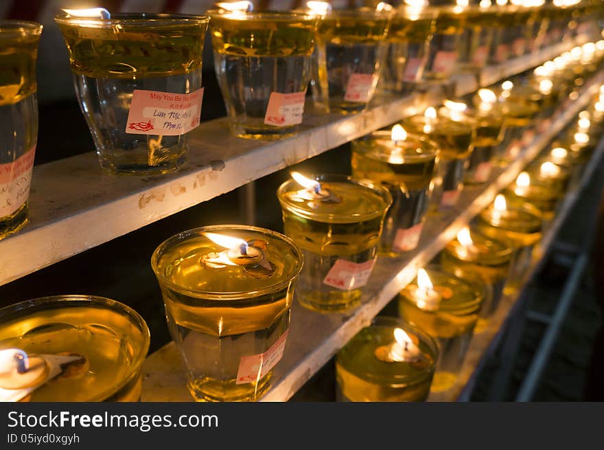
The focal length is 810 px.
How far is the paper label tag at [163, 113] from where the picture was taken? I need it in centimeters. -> 40.4 cm.
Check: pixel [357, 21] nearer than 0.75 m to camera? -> Yes.
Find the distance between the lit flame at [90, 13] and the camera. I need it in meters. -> 0.397 m.
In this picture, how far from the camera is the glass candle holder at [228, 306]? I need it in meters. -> 0.408 m.
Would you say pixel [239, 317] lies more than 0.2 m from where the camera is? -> Yes.
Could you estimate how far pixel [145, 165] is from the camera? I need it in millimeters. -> 422 mm.
